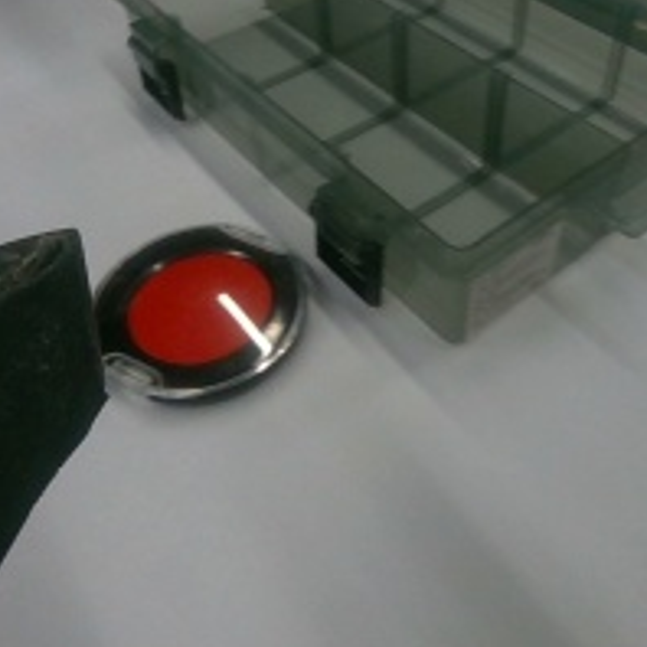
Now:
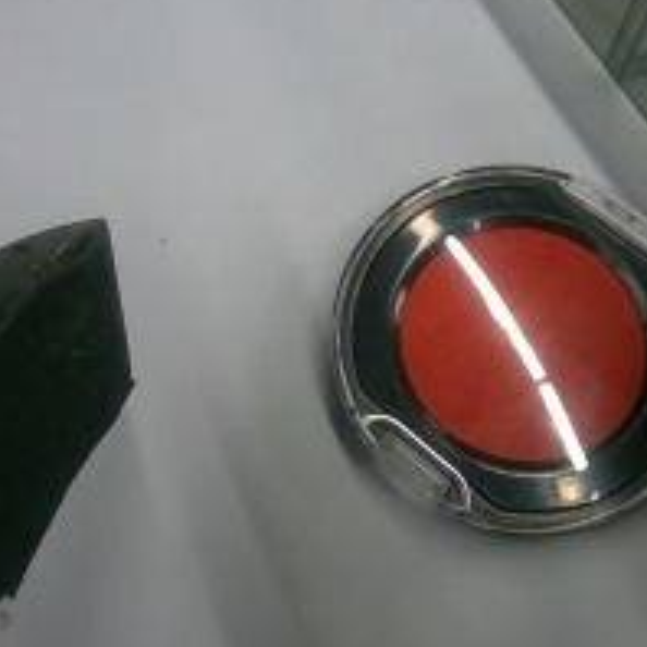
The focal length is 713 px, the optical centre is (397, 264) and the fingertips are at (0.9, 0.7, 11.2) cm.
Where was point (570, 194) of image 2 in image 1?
[226, 233]
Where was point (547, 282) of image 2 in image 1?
[213, 276]
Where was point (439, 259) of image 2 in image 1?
[151, 279]
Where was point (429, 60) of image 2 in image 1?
[157, 190]
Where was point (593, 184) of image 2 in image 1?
[242, 227]
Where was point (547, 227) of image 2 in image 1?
[212, 250]
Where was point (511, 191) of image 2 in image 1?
[193, 238]
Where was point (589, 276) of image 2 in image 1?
[238, 268]
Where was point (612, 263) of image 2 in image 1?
[250, 259]
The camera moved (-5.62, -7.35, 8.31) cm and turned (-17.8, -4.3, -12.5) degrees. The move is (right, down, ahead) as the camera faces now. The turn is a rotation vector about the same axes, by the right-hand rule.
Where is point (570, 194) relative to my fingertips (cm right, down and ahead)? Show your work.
In image 1: (226, 233)
Lens distortion: small
With the camera's turn undone = (226, 233) rotated by (17.8, 4.3, 12.5) degrees = (308, -29)
Shift in x = 308 - 570 = -262 px
Pixels from centre = 308 - 397 = -89 px
Depth = (focal length * move right - pixels from centre * move ahead) / shift = (713 * (-5.62) - (-89) * 8.31) / (-262) = (-4007.06 - (-739.59)) / (-262) = -3267.47 / (-262) = 12.5 cm
Right of the camera = (x - centre x) * depth / focal length = (570 - 397) * 12.5 / 713 = 3.0 cm
Down from the camera = (y - centre y) * depth / focal length = (194 - 264) * 12.5 / 713 = -1.2 cm
From the fingertips = (right, down, depth) - fingertips = (3.0, -1.2, 12.5) - (0.9, 0.7, 11.2) = (2.1, -1.9, 1.3) cm
Between the fingers? no
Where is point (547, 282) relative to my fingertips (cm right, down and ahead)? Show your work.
In image 1: (213, 276)
Lens distortion: small
With the camera's turn undone = (213, 276) rotated by (17.8, 4.3, 12.5) degrees = (288, 15)
Shift in y = 15 - 282 = -267 px
Pixels from centre = 15 - 264 = -249 px
Depth = (focal length * move down - pixels from centre * move ahead) / shift = (713 * (-7.35) - (-249) * 8.31) / (-267) = (-5240.55 - (-2069.19)) / (-267) = -3171.36 / (-267) = 11.9 cm
Right of the camera = (x - centre x) * depth / focal length = (547 - 397) * 11.9 / 713 = 2.5 cm
Down from the camera = (y - centre y) * depth / focal length = (282 - 264) * 11.9 / 713 = 0.3 cm
From the fingertips = (right, down, depth) - fingertips = (2.5, 0.3, 11.9) - (0.9, 0.7, 11.2) = (1.6, -0.4, 0.7) cm
Between the fingers? maybe
